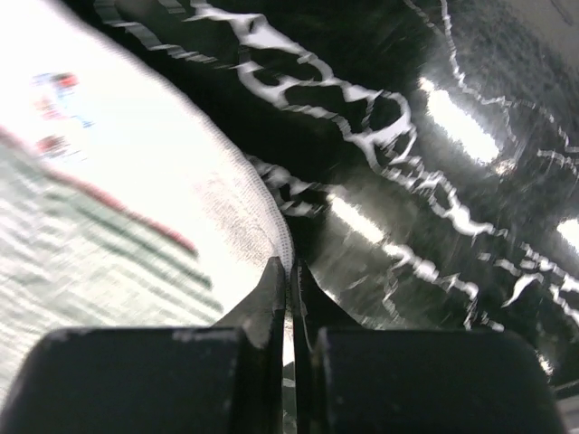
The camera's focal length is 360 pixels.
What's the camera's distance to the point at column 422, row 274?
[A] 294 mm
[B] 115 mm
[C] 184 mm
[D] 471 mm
C
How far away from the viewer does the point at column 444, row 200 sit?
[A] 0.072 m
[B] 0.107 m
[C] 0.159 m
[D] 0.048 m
C
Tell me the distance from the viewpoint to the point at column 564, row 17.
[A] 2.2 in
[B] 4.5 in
B
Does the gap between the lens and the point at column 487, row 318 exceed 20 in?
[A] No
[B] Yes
A
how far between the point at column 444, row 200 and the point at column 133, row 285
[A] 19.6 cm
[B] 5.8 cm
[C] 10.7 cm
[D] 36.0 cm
A
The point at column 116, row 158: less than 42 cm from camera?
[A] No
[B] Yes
B
